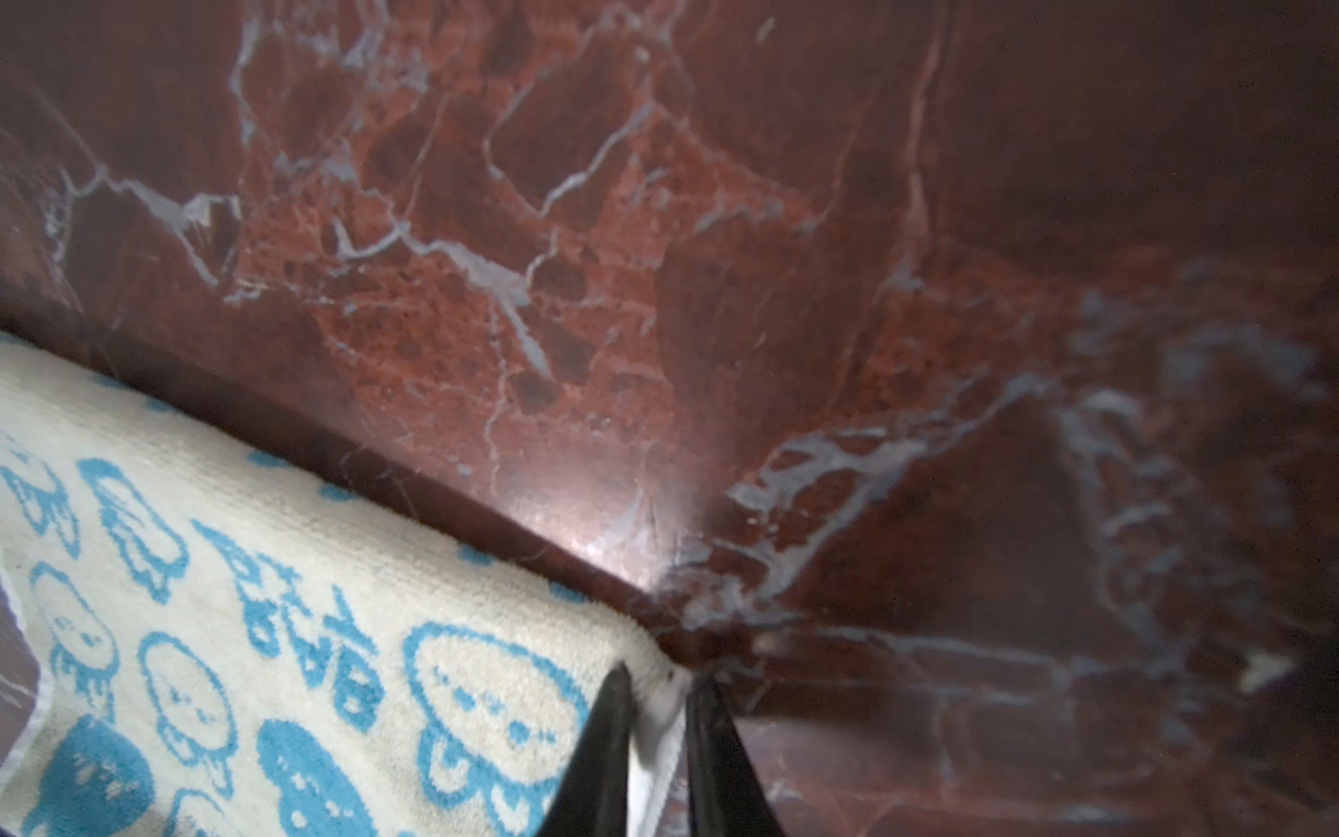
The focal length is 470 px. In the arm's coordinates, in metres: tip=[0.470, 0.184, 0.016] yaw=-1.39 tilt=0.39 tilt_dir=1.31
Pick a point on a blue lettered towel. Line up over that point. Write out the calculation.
Blue lettered towel: at (304, 669)
Going straight down, the gripper lands at: (647, 690)
Error right in the picture ≈ -0.100 m
Error up in the picture ≈ -0.023 m (as if seen from straight overhead; perspective puts the point's pixel above the landing spot)
Picture right, in the arm's axes = (cos(yaw), sin(yaw)) = (cos(-1.39), sin(-1.39)) = (0.180, -0.984)
Picture up, in the arm's axes = (-sin(yaw), cos(yaw)) = (0.984, 0.180)
Move = error right × picture right + error up × picture up = -0.100 × (0.180, -0.984) + (-0.023) × (0.984, 0.180) = (-0.041, 0.094) m
New position = tip + move = (0.470, 0.184) + (-0.041, 0.094) = (0.429, 0.278) m
Length of the move = √((-0.041)² + 0.094²) = 0.103 m
Lined up before moving (within 0.02 m)? 0.103 ≥ 0.02, so no
